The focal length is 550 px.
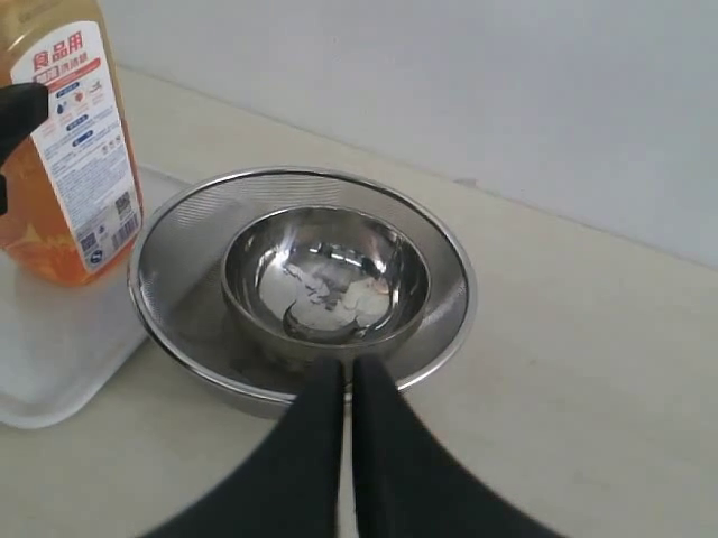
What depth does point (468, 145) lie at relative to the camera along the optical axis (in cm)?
58.0

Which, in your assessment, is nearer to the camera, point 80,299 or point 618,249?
point 80,299

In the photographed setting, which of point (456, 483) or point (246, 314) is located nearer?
point (456, 483)

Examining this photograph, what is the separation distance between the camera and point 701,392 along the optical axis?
43.0 cm

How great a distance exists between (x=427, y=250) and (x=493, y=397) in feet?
0.381

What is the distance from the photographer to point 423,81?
557 millimetres

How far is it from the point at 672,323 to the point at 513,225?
16.8 cm

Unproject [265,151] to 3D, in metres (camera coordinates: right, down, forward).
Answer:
(-0.101, -0.101, 0.600)

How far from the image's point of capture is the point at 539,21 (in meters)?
0.484

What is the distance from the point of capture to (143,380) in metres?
0.371

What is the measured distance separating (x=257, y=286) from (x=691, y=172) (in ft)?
1.331

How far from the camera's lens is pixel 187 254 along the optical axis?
401 mm

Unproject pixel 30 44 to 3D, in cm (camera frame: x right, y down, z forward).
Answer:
(-17.4, -10.6, 29.7)

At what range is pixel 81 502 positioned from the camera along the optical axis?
0.306m

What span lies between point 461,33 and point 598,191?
20.7 centimetres

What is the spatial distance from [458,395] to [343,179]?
0.195 metres

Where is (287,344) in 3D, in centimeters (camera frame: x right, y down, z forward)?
(-4.2, 6.0, 33.0)

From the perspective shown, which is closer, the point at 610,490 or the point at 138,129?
the point at 610,490

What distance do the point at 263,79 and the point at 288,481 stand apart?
1.993ft

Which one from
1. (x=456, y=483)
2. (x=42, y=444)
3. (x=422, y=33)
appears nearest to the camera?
(x=456, y=483)

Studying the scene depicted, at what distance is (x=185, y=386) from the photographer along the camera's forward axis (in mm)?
372

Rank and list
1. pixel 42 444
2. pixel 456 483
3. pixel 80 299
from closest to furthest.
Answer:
pixel 456 483
pixel 42 444
pixel 80 299

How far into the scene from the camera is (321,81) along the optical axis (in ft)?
1.967
